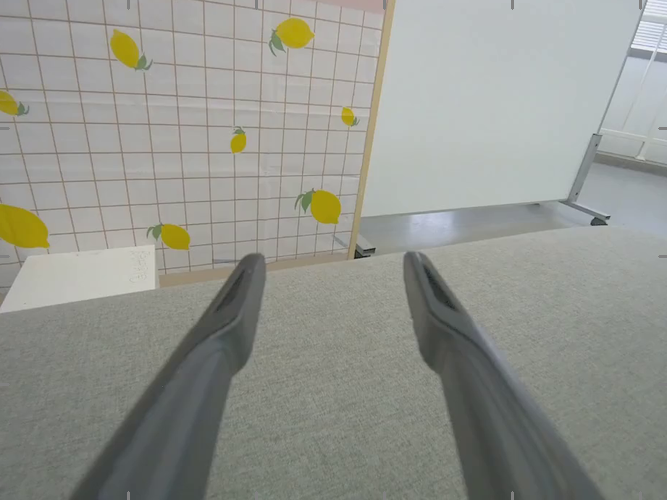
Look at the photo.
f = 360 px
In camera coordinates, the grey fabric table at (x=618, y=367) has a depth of 22.6 cm.
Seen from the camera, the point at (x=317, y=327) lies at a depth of 23.1 cm.
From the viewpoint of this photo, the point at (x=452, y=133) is 112.0 cm away.
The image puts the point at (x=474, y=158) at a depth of 121.2 cm.
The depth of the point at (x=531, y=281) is 32.0 cm.
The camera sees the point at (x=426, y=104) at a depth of 102.6 cm.
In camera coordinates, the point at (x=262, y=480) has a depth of 14.2 cm.
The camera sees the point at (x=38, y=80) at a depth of 49.9 cm.
